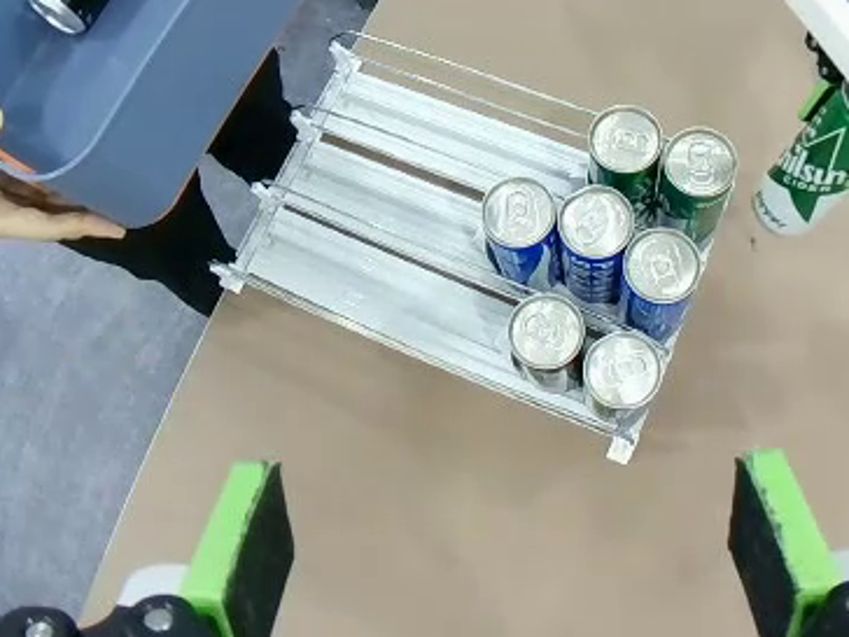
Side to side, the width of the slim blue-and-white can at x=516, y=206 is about 5 centimeters.
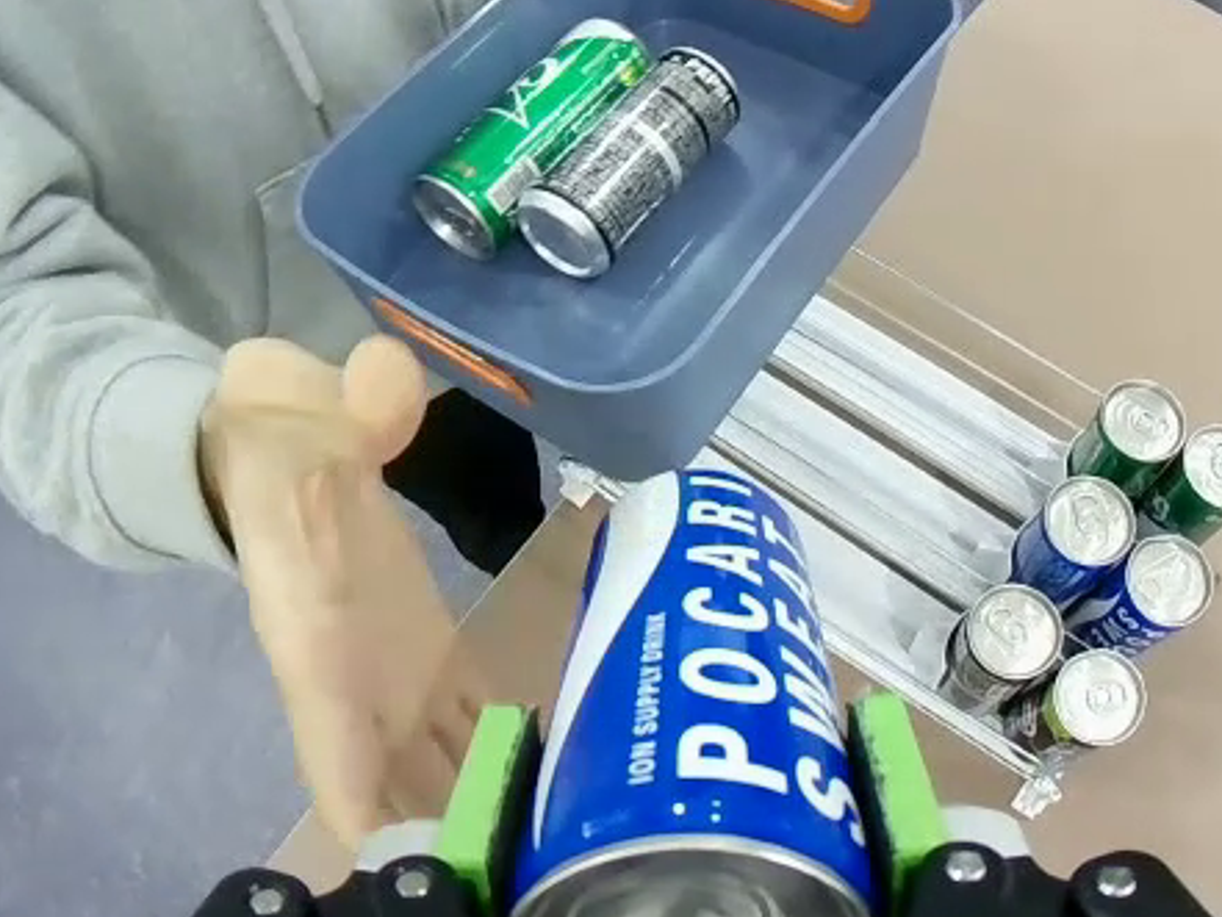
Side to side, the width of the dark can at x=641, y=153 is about 5 centimeters.
